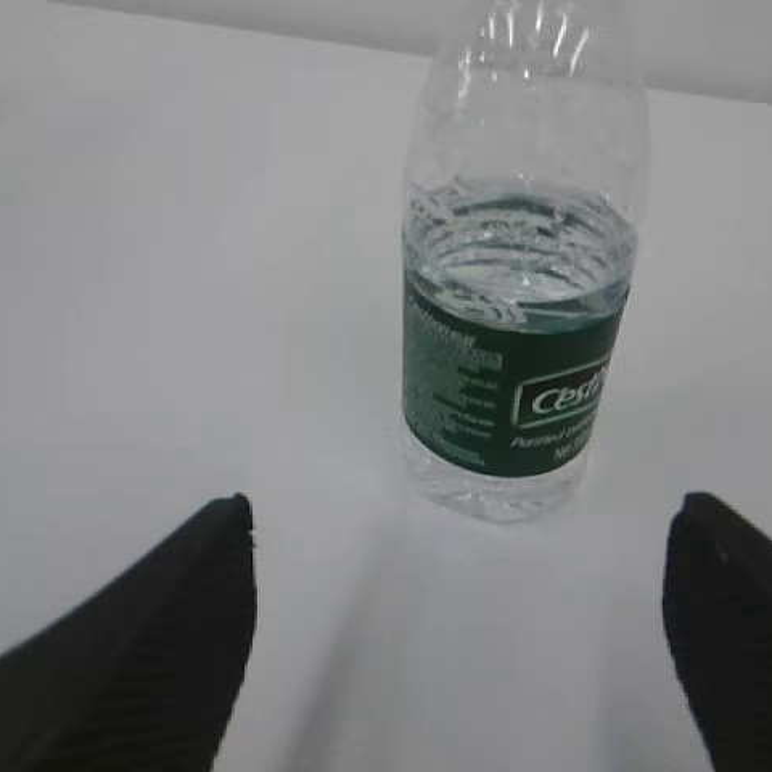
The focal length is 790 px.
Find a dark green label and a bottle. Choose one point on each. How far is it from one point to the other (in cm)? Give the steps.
Dark green label: pixel (499, 401), depth ≈ 20.3 cm
Bottle: pixel (520, 205), depth ≈ 18.1 cm
Gap across the image ≈ 4.6 cm
Depth gap = 20.3 − 18.1 = 2.2 cm
Total distance = √(gap across the image² + depth gap²) = √(4.6² + 2.2²) = 5.1 cm
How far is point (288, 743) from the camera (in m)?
0.190
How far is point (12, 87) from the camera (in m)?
0.450
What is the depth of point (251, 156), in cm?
40.8
